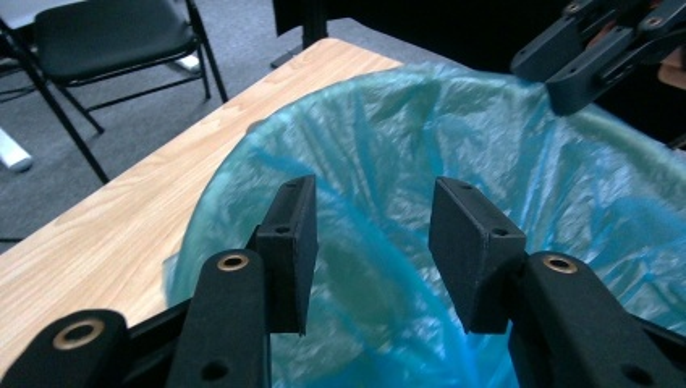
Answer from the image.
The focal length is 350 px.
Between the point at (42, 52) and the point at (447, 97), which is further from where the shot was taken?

The point at (42, 52) is deeper.

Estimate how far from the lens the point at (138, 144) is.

It's about 1280mm away.

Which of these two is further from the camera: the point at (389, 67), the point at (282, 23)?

The point at (282, 23), I'd say.

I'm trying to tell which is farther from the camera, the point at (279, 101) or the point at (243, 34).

The point at (243, 34) is further away.

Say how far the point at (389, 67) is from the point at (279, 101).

It comes to 186mm.

